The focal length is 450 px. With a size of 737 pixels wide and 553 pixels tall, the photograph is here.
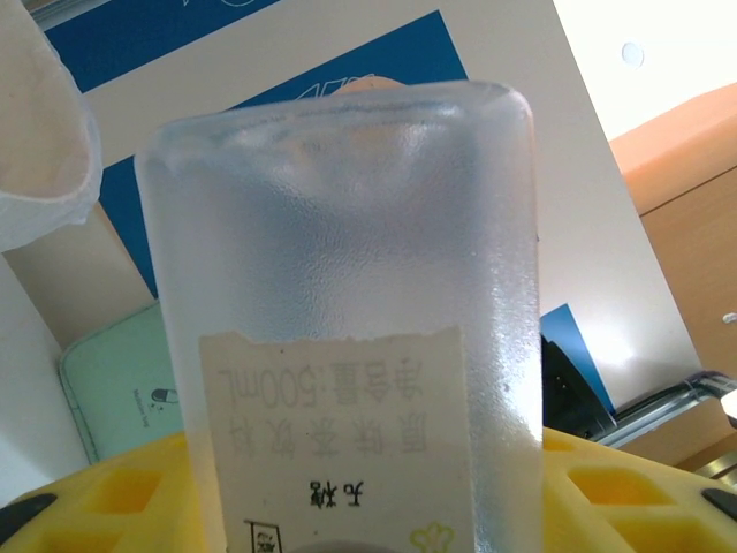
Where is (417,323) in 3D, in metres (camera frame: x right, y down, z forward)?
(0.007, 0.007, 0.065)

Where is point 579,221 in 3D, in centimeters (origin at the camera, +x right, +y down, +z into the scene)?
(36.8, -9.5, 78.8)

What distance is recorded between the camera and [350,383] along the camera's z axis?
0.064 m

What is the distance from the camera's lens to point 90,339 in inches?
24.32

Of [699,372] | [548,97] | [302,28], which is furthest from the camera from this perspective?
[699,372]

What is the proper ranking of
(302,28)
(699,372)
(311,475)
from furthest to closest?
(699,372) → (302,28) → (311,475)

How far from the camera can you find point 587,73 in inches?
32.16

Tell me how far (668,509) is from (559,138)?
0.808m

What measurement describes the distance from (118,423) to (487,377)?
661mm

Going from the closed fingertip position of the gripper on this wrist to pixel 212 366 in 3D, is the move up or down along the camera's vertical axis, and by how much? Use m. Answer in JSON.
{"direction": "up", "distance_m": 0.021}

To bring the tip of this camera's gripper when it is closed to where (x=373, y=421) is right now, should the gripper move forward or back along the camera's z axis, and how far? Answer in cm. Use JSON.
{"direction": "back", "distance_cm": 3.0}

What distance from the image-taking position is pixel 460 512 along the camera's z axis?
0.209 feet

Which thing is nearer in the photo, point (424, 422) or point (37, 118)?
point (424, 422)

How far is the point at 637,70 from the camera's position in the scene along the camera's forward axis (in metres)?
0.832

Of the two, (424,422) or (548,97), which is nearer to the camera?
(424,422)

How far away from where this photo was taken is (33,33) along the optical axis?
1.049 ft

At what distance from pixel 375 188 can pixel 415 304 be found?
0.018m

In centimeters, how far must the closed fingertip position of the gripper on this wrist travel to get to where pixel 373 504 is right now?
3.0

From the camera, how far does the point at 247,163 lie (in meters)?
0.065

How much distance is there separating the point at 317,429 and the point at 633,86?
39.21 inches

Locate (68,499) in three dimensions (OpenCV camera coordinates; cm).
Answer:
(-4.2, 3.1, 6.3)

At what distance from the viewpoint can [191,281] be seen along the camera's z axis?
0.069m

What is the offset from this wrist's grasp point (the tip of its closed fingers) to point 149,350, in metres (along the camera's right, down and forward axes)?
(-0.300, 0.067, 0.517)

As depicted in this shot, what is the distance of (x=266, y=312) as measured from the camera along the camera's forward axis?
0.067 meters

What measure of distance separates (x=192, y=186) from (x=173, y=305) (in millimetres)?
19

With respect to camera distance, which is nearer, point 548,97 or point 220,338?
point 220,338

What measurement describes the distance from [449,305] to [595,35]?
0.951 meters
